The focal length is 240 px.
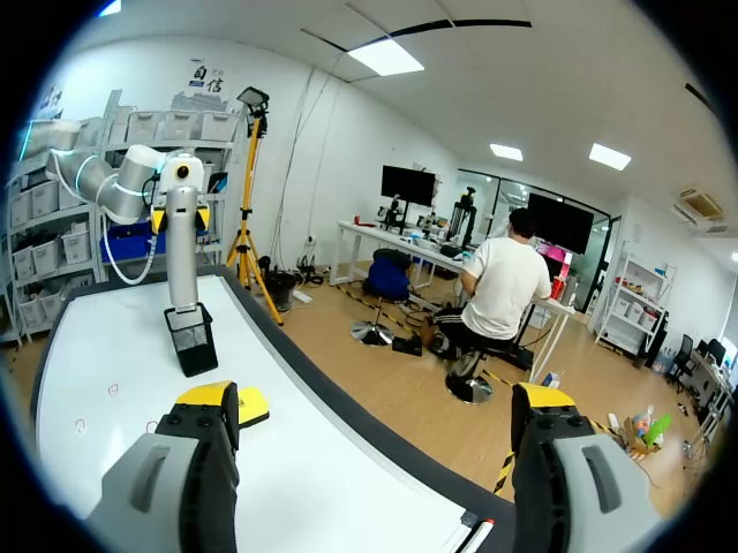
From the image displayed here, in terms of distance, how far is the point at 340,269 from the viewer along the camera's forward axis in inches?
130.89

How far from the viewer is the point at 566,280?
1302mm

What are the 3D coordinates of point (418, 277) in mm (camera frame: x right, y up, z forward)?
(597, 71, 3354)

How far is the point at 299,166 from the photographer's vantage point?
8.314 ft

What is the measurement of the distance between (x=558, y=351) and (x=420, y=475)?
3060mm

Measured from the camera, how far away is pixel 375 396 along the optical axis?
53.55 inches

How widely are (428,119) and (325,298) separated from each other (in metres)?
3.445

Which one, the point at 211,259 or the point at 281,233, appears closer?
the point at 211,259

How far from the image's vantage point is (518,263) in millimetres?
1181

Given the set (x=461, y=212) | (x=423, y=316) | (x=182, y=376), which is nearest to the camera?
(x=182, y=376)

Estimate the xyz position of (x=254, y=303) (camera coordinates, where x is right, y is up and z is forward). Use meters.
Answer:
(-0.318, -0.056, 0.583)

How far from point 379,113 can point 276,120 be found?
174.2 cm

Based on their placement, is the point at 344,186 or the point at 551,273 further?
the point at 344,186

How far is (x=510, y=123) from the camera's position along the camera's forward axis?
257.6 centimetres

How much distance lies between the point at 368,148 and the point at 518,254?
2.852 meters

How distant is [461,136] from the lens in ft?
12.457

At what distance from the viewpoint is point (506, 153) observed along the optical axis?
12.313 ft

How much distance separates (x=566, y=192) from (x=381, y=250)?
4.816 m

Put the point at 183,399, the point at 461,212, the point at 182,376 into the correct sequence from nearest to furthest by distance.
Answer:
1. the point at 183,399
2. the point at 182,376
3. the point at 461,212

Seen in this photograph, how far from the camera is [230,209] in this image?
2049mm

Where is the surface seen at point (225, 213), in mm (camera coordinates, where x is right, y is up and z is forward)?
(-1216, 557, 1653)

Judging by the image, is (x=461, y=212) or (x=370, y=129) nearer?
(x=370, y=129)

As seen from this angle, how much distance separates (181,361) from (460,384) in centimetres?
166.6
